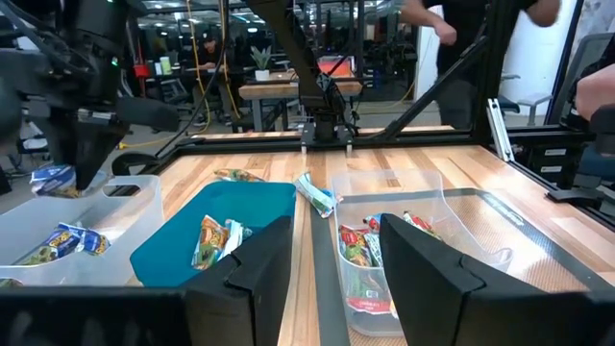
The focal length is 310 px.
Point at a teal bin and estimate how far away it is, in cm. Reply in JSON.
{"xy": [253, 203], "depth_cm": 43.8}
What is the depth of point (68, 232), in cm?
39.6
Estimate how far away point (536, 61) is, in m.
3.007
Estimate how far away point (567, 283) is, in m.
0.327
